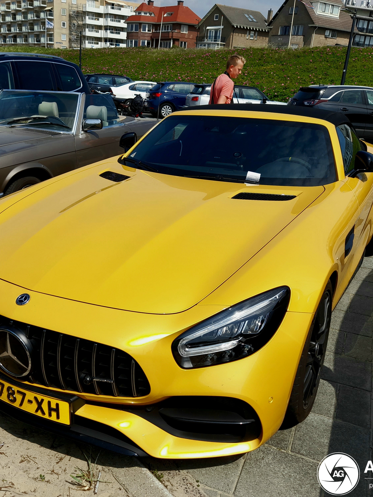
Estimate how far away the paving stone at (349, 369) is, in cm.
300.8
